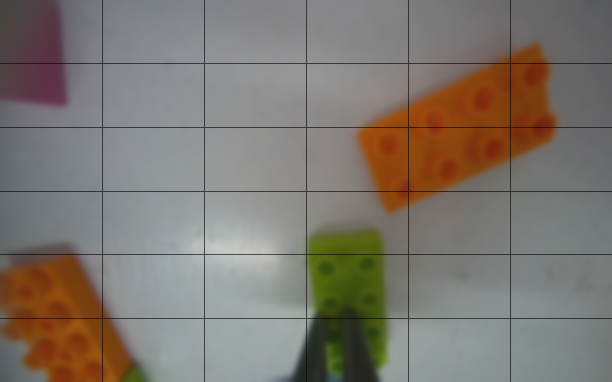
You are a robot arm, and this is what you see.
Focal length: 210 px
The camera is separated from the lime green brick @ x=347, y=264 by 9 cm.
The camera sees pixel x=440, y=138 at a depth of 8 cm.
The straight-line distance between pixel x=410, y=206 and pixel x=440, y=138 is 3 cm.
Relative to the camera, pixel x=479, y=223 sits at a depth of 9 cm.
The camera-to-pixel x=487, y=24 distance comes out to 7 cm.
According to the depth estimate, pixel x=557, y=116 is 8 cm from the camera.
